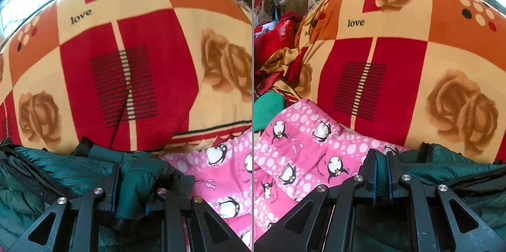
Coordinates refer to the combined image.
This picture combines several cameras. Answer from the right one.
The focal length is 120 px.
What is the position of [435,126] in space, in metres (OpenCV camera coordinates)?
(0.119, 0.001, 0.240)

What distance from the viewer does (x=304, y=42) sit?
27.8 centimetres

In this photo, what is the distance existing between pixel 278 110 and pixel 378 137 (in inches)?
11.17

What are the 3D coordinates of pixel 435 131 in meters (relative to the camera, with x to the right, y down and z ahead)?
(0.120, 0.011, 0.241)

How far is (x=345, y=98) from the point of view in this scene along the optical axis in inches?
11.41

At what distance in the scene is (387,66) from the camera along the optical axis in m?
0.254

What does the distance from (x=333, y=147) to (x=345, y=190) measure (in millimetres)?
204

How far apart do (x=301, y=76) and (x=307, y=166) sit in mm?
298

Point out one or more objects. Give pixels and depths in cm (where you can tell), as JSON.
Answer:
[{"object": "pink penguin-print quilt", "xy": [300, 147], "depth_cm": 23.7}, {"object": "green garment", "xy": [255, 114]}, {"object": "dark green quilted jacket", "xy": [459, 174]}, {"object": "big rolled blanket", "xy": [420, 77], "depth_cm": 23.2}]

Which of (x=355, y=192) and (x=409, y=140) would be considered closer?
(x=355, y=192)

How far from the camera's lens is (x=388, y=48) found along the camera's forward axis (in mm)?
243

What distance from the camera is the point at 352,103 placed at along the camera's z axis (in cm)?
28.7

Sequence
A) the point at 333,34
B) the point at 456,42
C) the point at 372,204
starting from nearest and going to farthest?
the point at 372,204 → the point at 456,42 → the point at 333,34

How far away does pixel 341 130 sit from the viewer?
29.5 cm

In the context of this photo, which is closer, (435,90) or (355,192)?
(355,192)

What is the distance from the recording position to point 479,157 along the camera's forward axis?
216 mm

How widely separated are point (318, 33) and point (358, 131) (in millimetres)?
361

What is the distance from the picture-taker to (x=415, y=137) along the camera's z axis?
0.845 feet
